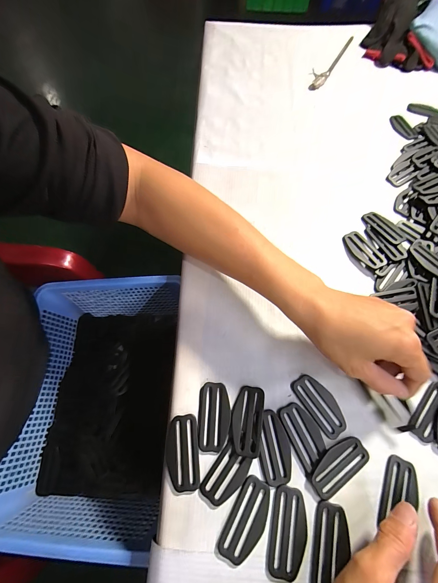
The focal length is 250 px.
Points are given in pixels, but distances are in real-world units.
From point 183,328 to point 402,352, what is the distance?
0.647 feet

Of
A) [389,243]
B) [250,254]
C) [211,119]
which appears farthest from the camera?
[211,119]

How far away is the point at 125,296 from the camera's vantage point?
39.1 cm

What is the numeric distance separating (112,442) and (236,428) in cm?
21.5

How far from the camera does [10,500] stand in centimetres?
30.7

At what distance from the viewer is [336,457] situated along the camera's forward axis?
23.0 cm

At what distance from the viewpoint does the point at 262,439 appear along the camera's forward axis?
236 millimetres

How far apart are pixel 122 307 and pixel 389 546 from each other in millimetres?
400

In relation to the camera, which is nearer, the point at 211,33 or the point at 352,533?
the point at 352,533

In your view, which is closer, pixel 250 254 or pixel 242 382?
pixel 250 254

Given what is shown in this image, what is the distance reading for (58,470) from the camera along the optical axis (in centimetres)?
34.4

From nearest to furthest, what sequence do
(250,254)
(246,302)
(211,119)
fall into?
(250,254) < (246,302) < (211,119)

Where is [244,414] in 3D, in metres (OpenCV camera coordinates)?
(0.025, 0.120, 0.243)

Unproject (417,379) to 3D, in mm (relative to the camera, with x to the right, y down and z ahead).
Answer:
(162, 72, 205)

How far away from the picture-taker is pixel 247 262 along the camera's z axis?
0.726 feet

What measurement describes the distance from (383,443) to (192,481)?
0.181 metres

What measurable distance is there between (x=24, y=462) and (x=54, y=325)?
180 millimetres

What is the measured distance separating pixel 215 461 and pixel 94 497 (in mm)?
222

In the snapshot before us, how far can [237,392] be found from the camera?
251 mm

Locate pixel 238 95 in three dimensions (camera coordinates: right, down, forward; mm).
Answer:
(35, -354, 453)

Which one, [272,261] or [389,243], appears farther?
[389,243]

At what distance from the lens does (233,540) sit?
0.677 feet

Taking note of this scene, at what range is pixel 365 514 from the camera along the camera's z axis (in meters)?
0.217
